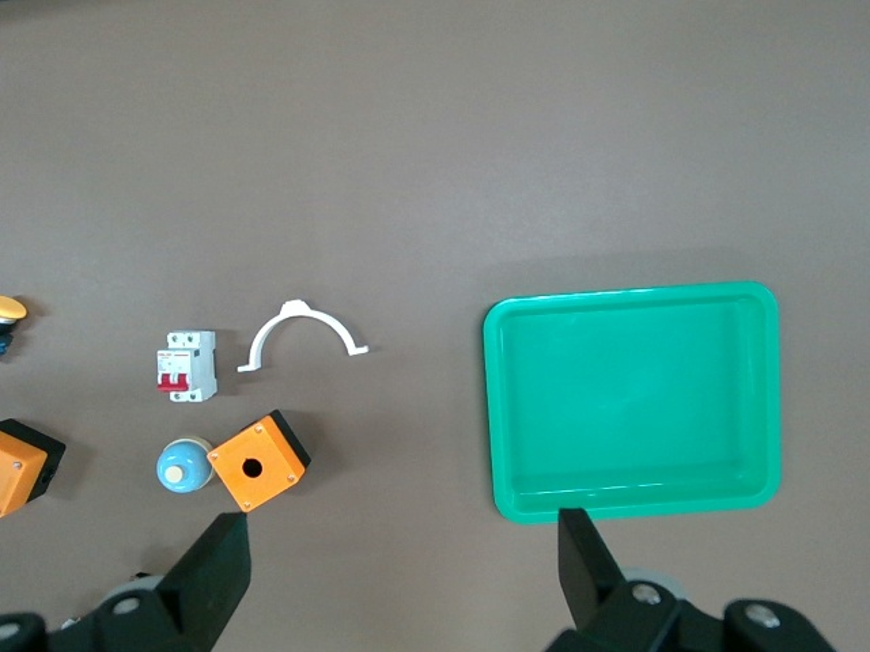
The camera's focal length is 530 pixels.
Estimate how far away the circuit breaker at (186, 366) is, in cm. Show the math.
Physical span ≈ 6.1 cm
Edge pixels: (158, 368), (214, 365)
Span in the image = sqrt((214 - 158)^2 + (368 - 365)^2) = 56 px
Depth = focal length * physical span / span in the image = 530 * 6.1 / 56 = 57.7 cm
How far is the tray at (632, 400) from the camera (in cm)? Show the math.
Physical span ≈ 32.7 cm
Edge pixels: (489, 412), (778, 392)
Span in the image = sqrt((778 - 489)^2 + (412 - 392)^2) = 290 px
Depth = focal length * physical span / span in the image = 530 * 32.7 / 290 = 59.8 cm
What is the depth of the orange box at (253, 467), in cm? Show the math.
Physical span ≈ 8.8 cm
Edge pixels: (226, 485), (296, 439)
Span in the image = sqrt((296 - 226)^2 + (485 - 439)^2) = 84 px
Depth = focal length * physical span / span in the image = 530 * 8.8 / 84 = 55.5 cm
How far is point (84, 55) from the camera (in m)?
0.59
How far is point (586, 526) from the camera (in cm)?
13.4
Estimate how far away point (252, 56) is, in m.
0.59
